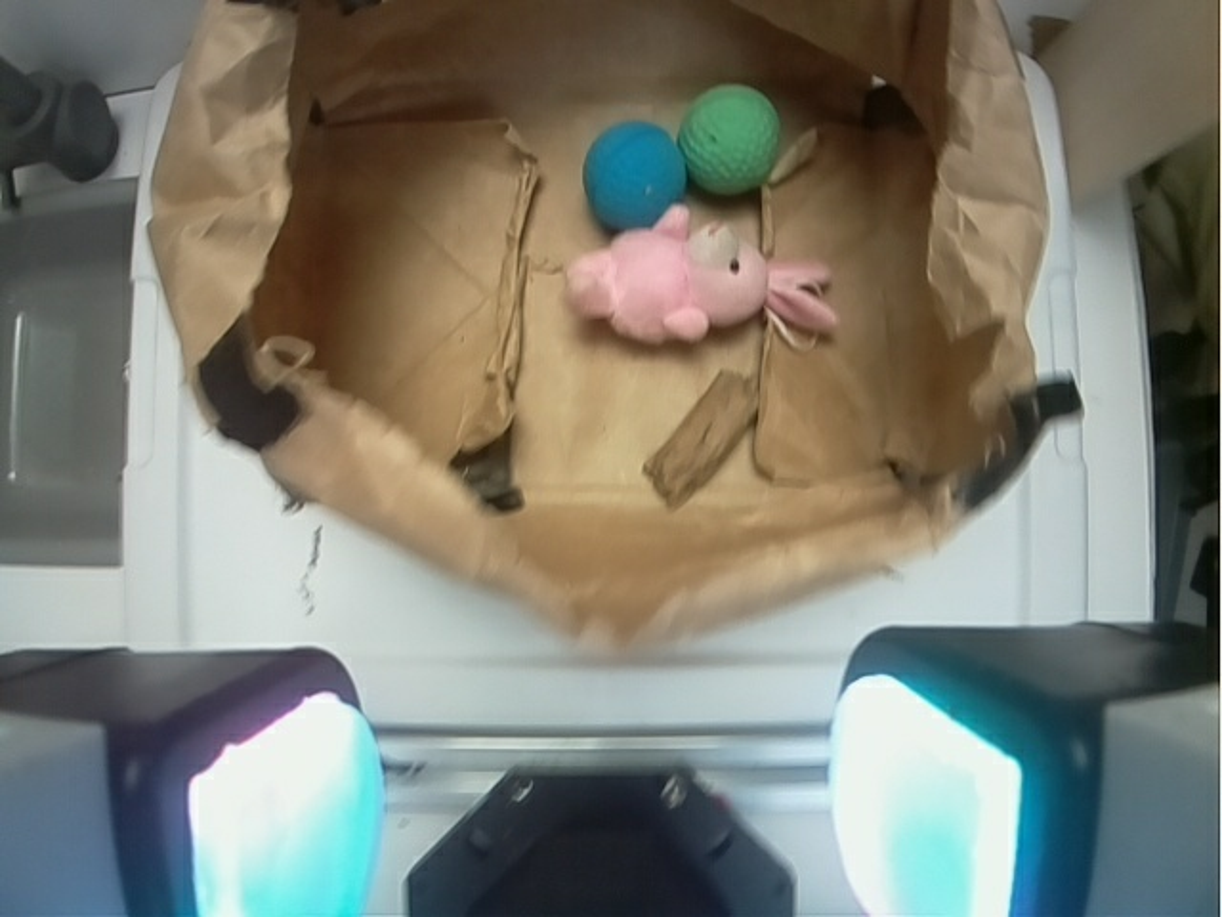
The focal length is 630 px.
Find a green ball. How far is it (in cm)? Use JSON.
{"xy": [732, 125], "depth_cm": 22.8}
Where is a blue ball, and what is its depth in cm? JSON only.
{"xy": [634, 176], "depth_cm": 22.9}
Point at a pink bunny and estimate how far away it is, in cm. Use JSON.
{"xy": [663, 285], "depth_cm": 23.3}
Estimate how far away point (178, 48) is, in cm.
26.3
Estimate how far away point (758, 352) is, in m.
0.26
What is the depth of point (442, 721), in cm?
25.6
